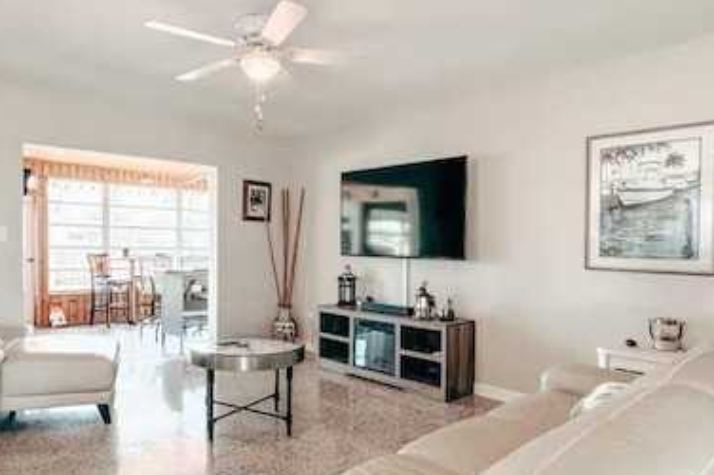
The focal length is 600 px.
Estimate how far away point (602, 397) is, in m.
1.98
